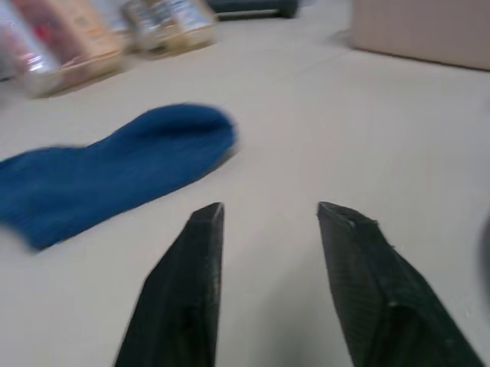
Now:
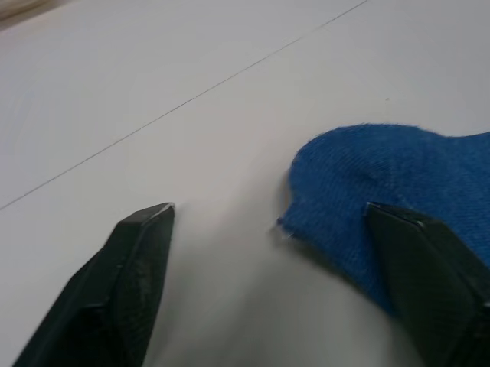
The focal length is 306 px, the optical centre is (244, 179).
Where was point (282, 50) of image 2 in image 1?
[264, 88]
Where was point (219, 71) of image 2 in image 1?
[226, 98]
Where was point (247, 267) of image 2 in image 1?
[235, 167]
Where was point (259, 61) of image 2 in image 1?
[250, 93]
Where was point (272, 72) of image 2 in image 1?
[257, 98]
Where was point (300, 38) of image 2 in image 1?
[276, 83]
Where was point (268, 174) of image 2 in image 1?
[249, 137]
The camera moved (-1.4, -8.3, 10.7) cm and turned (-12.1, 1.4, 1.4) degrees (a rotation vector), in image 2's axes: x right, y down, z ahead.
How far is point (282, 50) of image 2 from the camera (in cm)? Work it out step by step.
Same point in image 1: (264, 88)
Lens distortion: small
Corrected for the turn = (264, 88) rotated by (12.1, -1.4, -1.4) degrees = (255, 11)
Disparity in y = 11 - 50 = -39 px
Pixels from centre = 11 - 179 = -168 px
Depth = (focal length * move down - pixels from centre * move ahead) / disparity = (306 * (-8.3) - (-168) * 10.7) / (-39) = (-2539.8 - (-1797.6)) / (-39) = -742.2 / (-39) = 19.0 cm
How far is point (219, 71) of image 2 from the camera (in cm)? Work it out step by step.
Same point in image 1: (226, 98)
Lens distortion: small
Corrected for the turn = (226, 98) rotated by (12.1, -1.4, -1.4) degrees = (214, 24)
Disparity in y = 24 - 71 = -47 px
Pixels from centre = 24 - 179 = -155 px
Depth = (focal length * move down - pixels from centre * move ahead) / disparity = (306 * (-8.3) - (-155) * 10.7) / (-47) = (-2539.8 - (-1658.5)) / (-47) = -881.3 / (-47) = 18.8 cm
